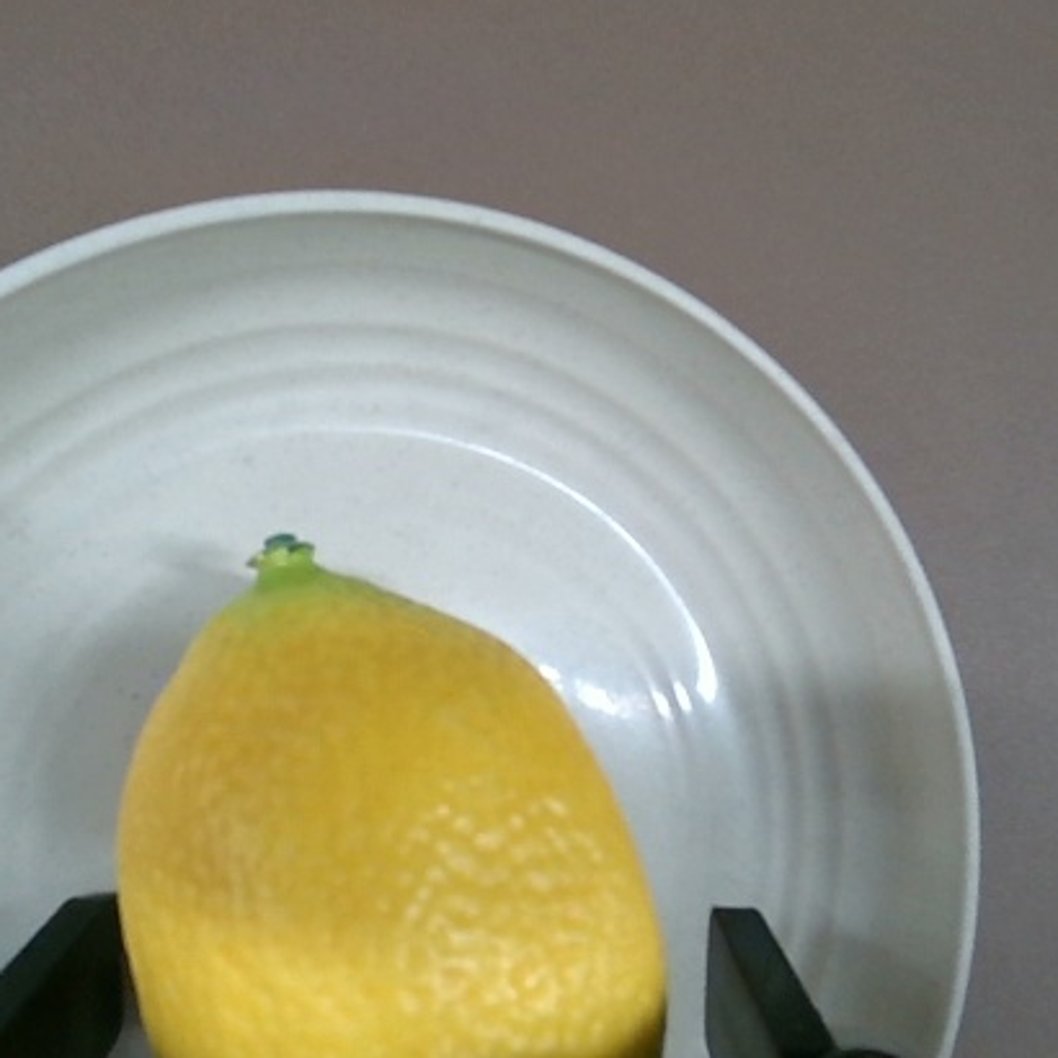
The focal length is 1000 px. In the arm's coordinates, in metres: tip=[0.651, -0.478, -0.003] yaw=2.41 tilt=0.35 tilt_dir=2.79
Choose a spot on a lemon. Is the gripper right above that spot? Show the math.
Lemon: pixel (396, 888)
Going straight down, the gripper lands at: (415, 954)
Error right in the image ≈ -0.018 m
Error up in the image ≈ 0.029 m
Image right, in the arm's axes = (cos(yaw), sin(yaw)) = (cos(2.41), sin(2.41)) = (-0.744, 0.668)
Image up, in the arm's axes = (-sin(yaw), cos(yaw)) = (-0.668, -0.744)
Move = error right × image right + error up × image up = -0.018 × (-0.744, 0.668) + 0.029 × (-0.668, -0.744) = (-0.006, -0.034) m
New position = tip + move = (0.651, -0.478) + (-0.006, -0.034) = (0.645, -0.512) m
Distance to move = √((-0.006)² + (-0.034)²) = 0.035 m
Lined up (within 0.02 m)? 0.035 ≥ 0.02, so no
